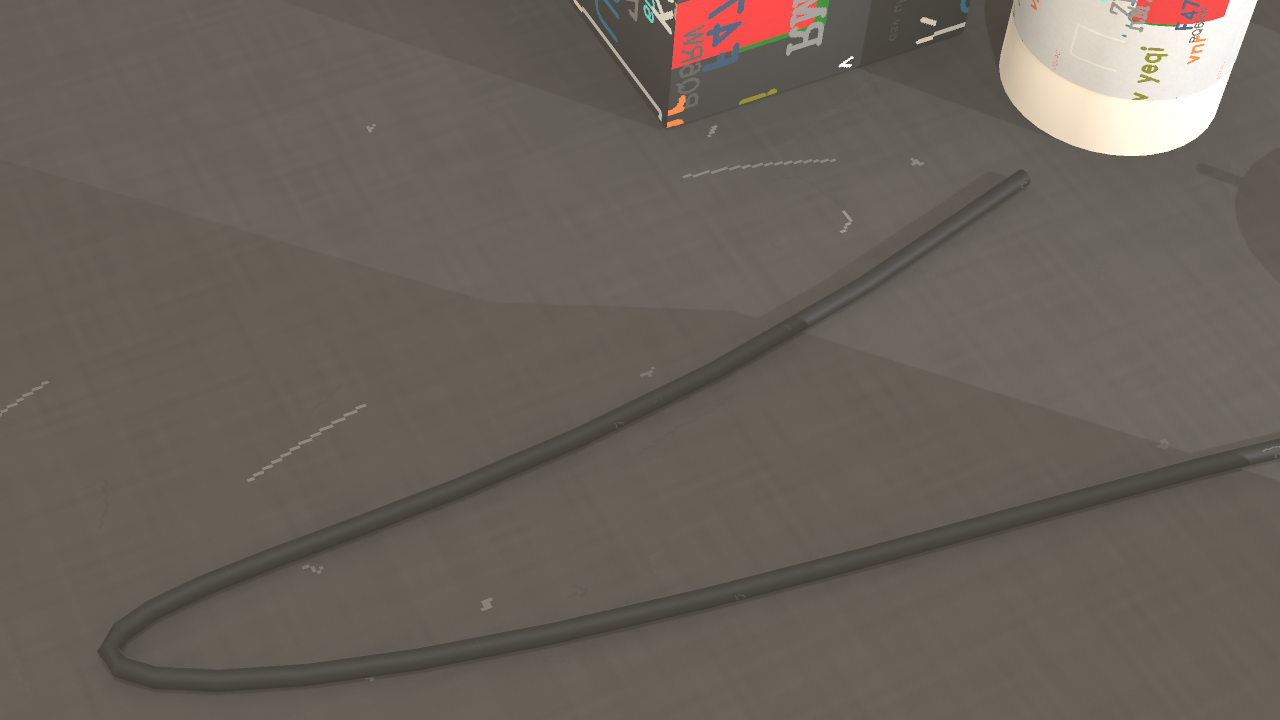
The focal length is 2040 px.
What's the distance to the spot at pixel column 385, row 386 from the camera position? (in centimetres)
36.0

In this picture, how far from the camera is the spot at pixel column 463, row 355? (in centimetres)
36.6

Depth to the spot at pixel column 642, row 260, please. (in centimetres)
38.3

Where along the depth axis is the spot at pixel column 965, row 93, counting from the camera? (in centimetres)
41.7

the depth at the spot at pixel column 42, row 87? (in centimetres)
40.5

